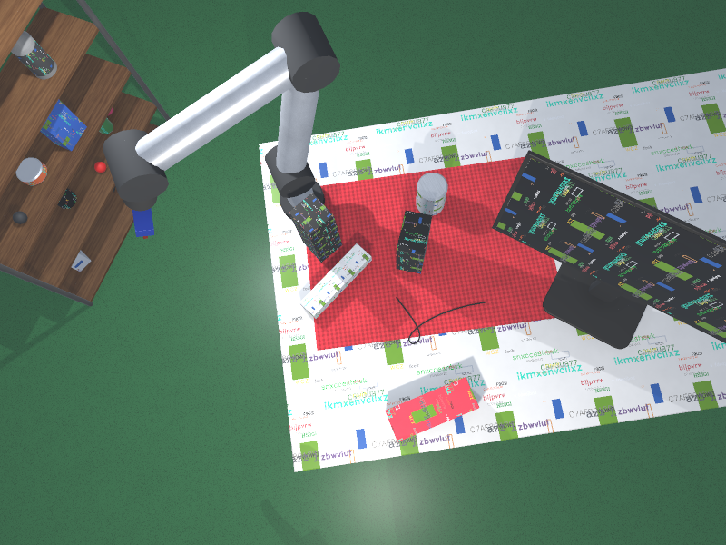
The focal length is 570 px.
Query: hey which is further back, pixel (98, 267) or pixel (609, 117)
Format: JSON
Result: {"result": "pixel (98, 267)"}
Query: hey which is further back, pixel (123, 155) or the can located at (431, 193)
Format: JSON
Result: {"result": "can located at (431, 193)"}
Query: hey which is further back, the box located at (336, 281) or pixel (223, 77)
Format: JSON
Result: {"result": "pixel (223, 77)"}
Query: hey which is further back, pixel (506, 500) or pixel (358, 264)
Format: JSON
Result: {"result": "pixel (506, 500)"}
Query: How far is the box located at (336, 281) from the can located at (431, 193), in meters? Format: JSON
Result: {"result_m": 0.31}
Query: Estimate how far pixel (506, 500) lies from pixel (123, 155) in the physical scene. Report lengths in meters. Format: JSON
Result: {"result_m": 1.61}
